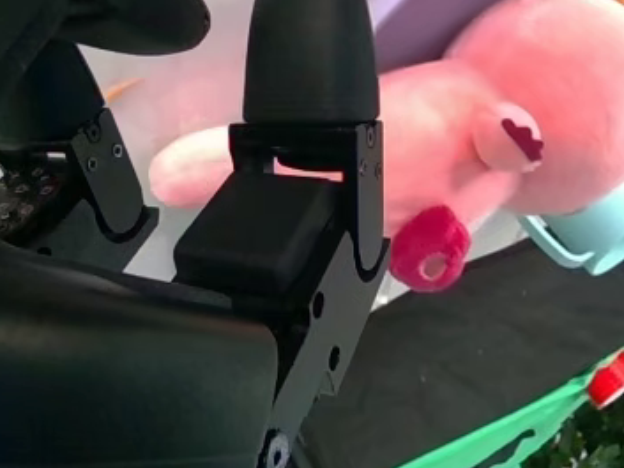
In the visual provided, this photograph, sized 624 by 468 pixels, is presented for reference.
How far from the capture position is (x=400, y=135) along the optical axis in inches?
10.86

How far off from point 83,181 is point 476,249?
1.846 feet

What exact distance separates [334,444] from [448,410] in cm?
16.1

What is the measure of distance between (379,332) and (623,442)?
3801mm

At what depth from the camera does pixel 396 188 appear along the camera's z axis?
0.914 ft

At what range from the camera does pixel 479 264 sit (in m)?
1.044

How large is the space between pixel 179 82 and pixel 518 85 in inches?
5.53

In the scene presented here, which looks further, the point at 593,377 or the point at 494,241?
the point at 593,377

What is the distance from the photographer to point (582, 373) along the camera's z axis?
3.363ft

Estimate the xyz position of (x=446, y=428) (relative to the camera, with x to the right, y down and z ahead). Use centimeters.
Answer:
(17.0, 24.5, 91.3)

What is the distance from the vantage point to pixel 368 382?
0.910m

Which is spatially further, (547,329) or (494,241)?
(547,329)

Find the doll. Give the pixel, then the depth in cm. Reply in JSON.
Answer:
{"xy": [522, 112], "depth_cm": 27.6}

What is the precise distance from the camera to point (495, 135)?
0.895ft

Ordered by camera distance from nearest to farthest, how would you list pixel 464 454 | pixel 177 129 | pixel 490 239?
pixel 177 129
pixel 490 239
pixel 464 454

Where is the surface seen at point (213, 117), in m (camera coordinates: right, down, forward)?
(-0.043, -0.051, 0.303)

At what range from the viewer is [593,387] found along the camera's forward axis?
1.092 metres

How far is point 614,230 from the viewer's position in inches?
19.51
